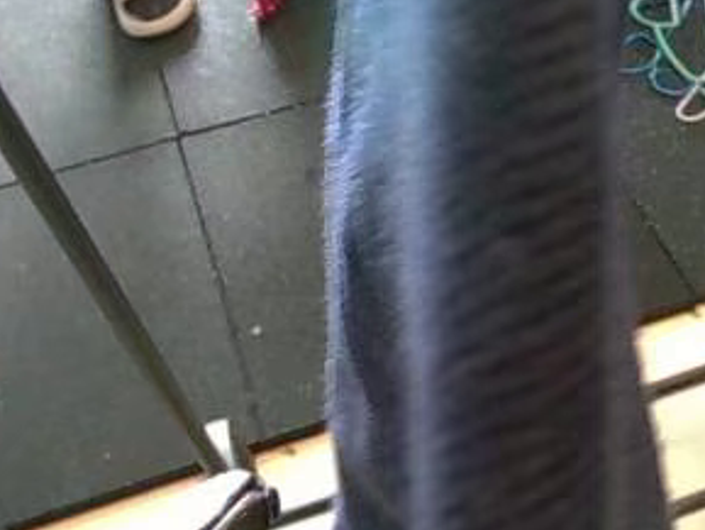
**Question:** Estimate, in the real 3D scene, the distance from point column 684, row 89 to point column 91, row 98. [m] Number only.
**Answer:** 0.723

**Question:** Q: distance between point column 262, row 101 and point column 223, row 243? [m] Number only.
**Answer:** 0.229

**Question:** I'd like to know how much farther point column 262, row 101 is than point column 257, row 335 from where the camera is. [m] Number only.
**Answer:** 0.232

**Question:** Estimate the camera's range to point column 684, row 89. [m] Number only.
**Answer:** 1.194

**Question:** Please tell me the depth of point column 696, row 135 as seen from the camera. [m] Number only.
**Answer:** 1.139

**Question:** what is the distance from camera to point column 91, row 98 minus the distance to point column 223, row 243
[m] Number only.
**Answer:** 0.176

